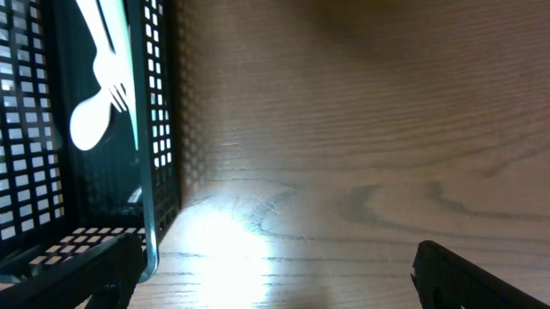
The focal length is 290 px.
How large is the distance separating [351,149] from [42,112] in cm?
27.4

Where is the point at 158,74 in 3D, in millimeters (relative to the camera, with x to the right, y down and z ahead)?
(-93, -64, 230)

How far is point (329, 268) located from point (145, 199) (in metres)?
0.187

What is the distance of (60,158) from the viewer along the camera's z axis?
26.5 centimetres

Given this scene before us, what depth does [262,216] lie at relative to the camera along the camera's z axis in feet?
0.922

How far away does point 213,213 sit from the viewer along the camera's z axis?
283 mm

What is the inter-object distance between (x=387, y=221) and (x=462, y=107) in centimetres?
12.4

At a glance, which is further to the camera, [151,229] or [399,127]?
[399,127]

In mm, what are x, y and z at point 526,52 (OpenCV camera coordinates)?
(222, -90, 253)

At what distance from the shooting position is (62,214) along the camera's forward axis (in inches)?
10.57

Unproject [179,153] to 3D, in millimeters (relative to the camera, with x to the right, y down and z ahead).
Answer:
(-91, -1, 275)

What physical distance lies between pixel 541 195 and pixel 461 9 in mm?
187

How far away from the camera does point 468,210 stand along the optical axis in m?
0.272

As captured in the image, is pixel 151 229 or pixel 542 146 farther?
pixel 542 146

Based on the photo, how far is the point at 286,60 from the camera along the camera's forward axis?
262 mm

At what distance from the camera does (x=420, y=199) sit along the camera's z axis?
273 millimetres

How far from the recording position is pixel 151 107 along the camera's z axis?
0.701 feet

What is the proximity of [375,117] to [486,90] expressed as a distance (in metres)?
0.101

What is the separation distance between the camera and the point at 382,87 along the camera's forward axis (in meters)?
0.261

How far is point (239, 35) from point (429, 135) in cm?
19.6
